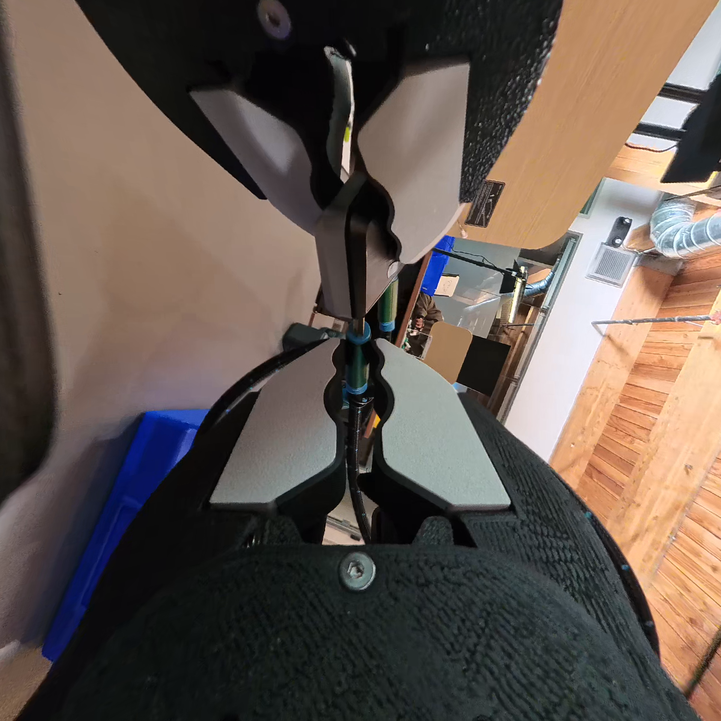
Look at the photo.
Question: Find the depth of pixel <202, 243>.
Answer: 244mm

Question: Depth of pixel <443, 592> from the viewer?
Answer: 47mm

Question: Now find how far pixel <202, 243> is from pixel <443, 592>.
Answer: 275mm

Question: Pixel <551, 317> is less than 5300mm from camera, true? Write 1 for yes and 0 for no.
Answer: 1

